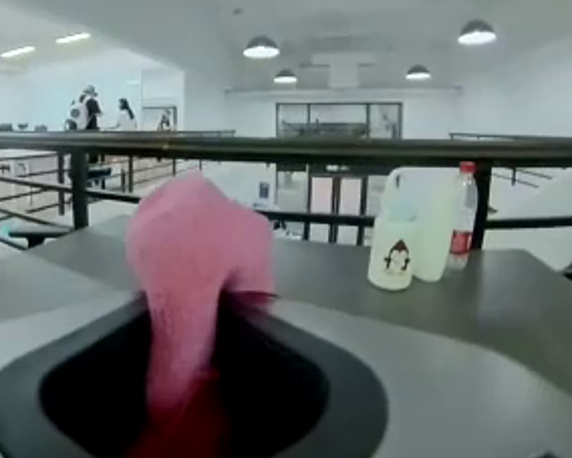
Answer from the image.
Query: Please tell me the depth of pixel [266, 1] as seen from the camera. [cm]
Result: 400.9 cm
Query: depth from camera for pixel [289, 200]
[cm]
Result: 871.4 cm
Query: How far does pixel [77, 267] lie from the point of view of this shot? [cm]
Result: 54.3 cm
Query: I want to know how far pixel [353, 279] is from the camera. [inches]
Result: 25.9 in
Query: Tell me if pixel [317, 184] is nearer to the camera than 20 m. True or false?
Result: true
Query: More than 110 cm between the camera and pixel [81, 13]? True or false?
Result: true
